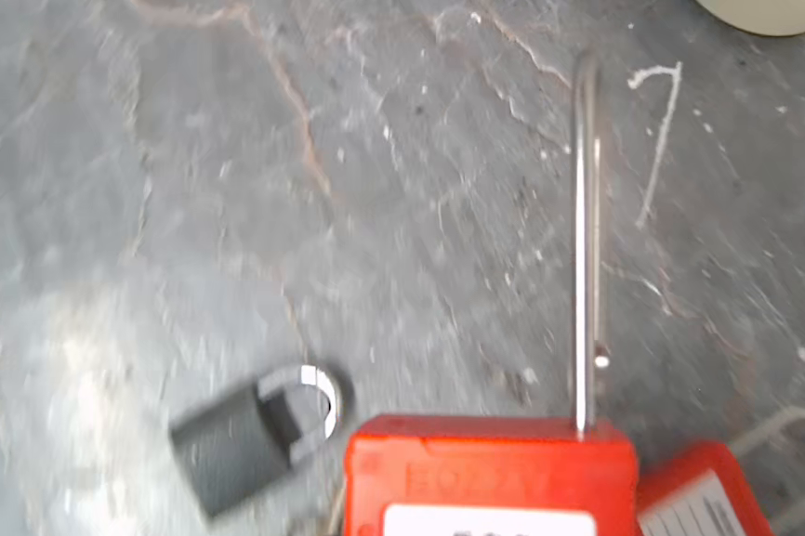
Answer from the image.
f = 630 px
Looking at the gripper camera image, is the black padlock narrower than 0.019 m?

no

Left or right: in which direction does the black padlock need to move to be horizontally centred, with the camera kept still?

right

